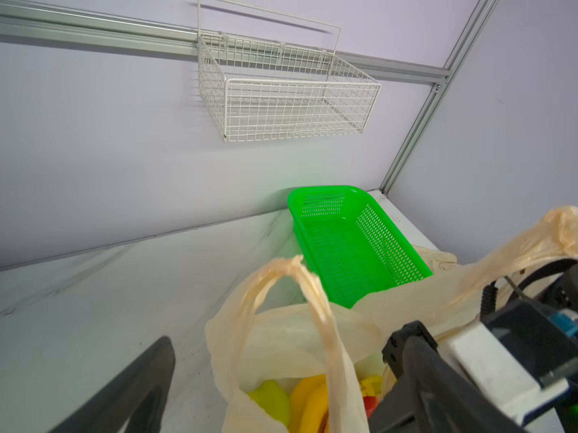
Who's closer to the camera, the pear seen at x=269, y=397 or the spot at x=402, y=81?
The pear seen at x=269, y=397

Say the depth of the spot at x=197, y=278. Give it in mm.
About 528 millimeters

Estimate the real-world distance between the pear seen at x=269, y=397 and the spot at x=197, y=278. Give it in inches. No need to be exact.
About 11 inches

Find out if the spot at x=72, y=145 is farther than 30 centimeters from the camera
Yes

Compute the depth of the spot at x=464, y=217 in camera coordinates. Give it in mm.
About 739 millimeters

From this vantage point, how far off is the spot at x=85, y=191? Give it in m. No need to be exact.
About 0.46 meters

